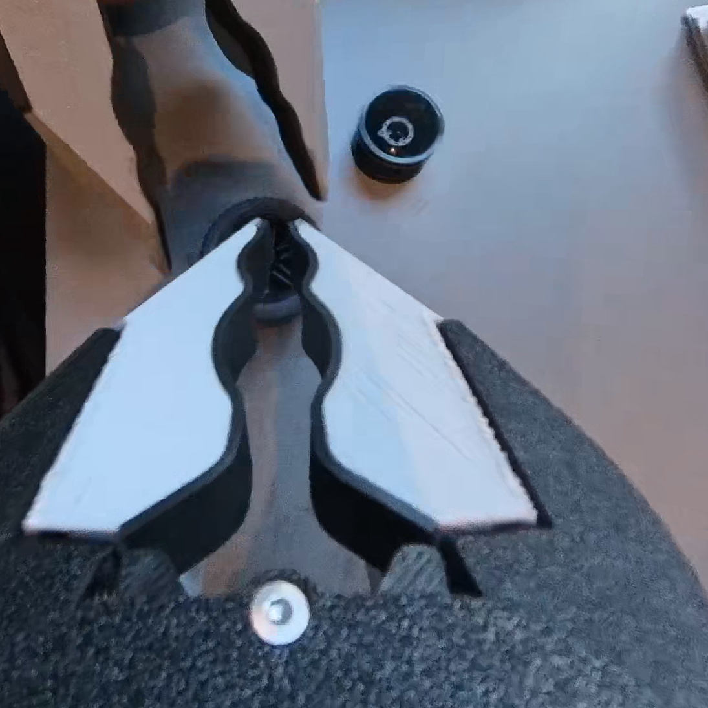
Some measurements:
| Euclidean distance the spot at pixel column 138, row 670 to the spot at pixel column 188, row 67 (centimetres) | 20.7 |
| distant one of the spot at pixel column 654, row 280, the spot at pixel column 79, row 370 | spot at pixel column 654, row 280 |
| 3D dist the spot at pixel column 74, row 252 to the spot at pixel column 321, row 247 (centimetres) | 11.5 |
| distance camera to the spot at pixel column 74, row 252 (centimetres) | 17.8 |
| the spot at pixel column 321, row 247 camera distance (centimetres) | 11.8 |
